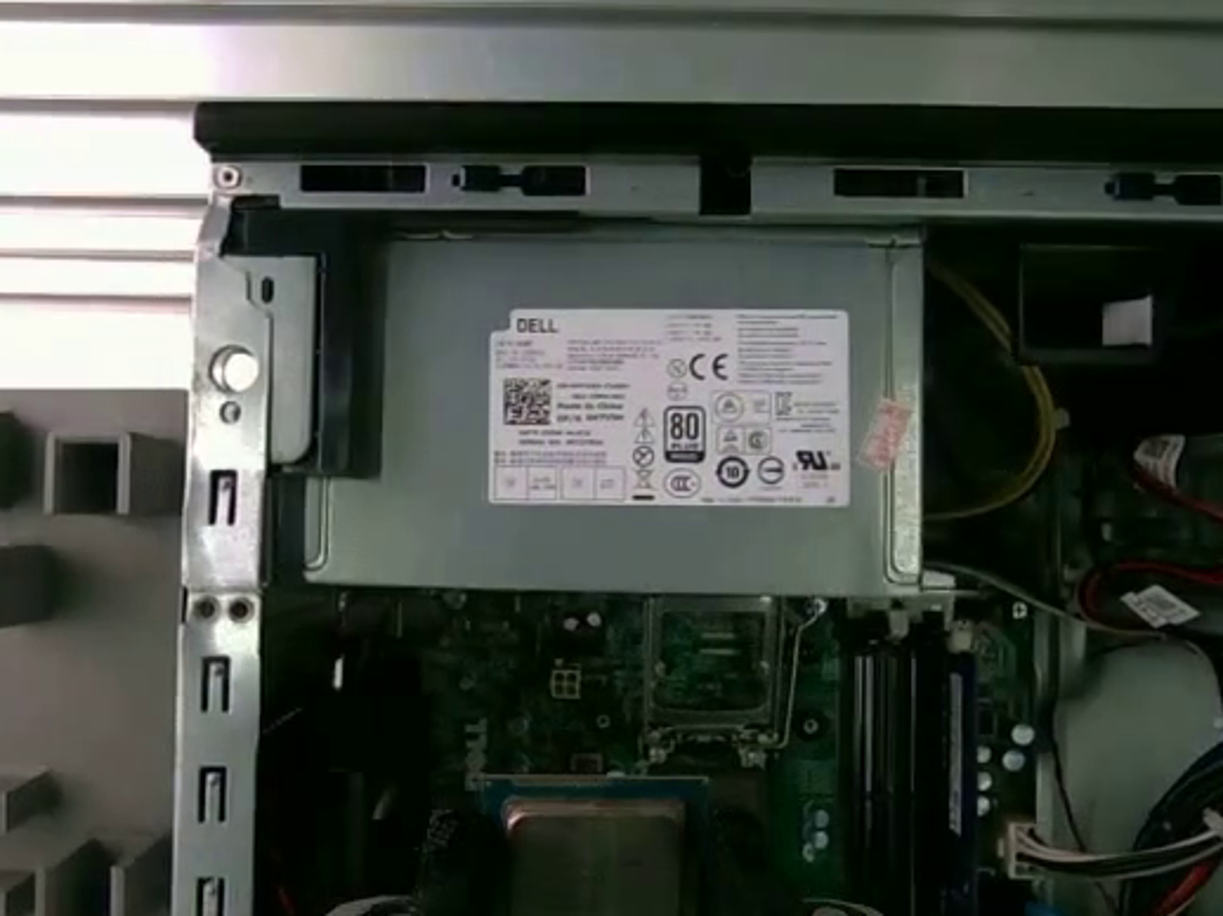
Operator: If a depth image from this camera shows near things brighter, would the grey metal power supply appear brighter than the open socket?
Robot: Yes.
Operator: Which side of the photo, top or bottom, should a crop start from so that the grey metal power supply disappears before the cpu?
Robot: Top.
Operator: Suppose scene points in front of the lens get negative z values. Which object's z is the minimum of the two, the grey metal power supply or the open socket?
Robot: The open socket.
